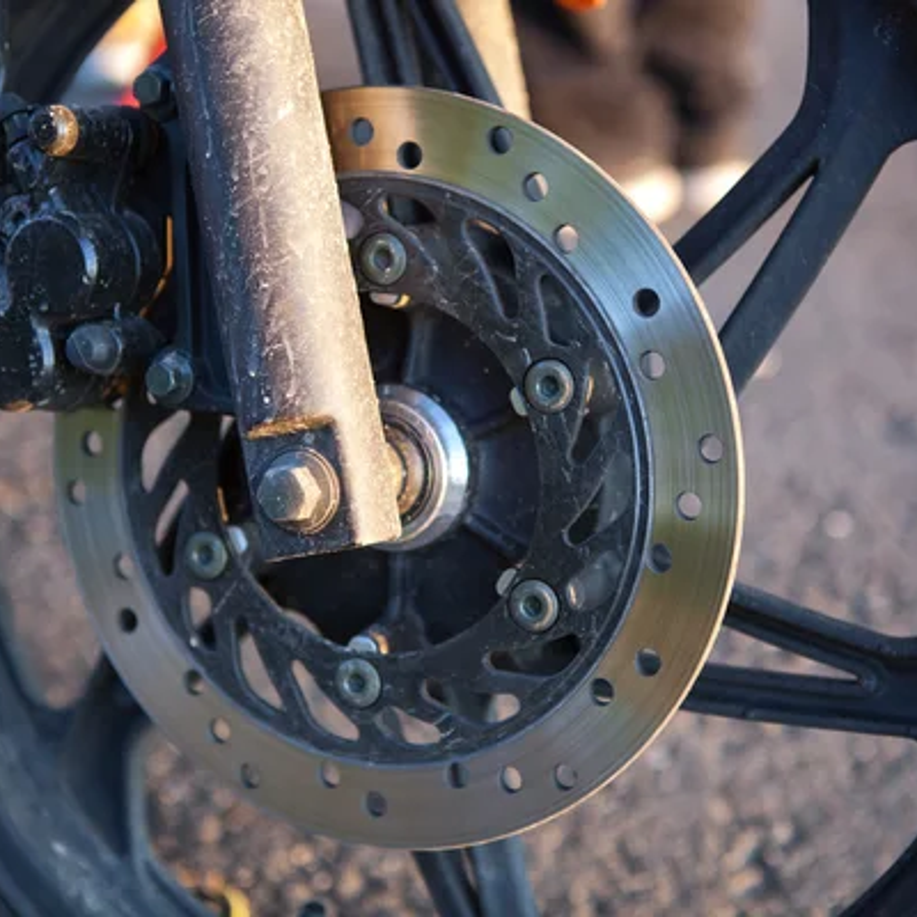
Q1. Looking at the picture, what's the actual width of the hex bolt at (x=299, y=491) in millimeters? Use a full sentence.
A1. The physical width of the hex bolt at (x=299, y=491) comes out to 24 mm.

Q2. Check whether the width of the brake disc rotor is under 100 mm. (yes/no)
A2. no

Q3. In the actual world, the hex bolt at (x=299, y=491) is how far from the black brake caliper at (x=56, y=260) in millimeters? Use a full sentence.
A3. Going straight from the hex bolt at (x=299, y=491) to the black brake caliper at (x=56, y=260) covers 131 mm.

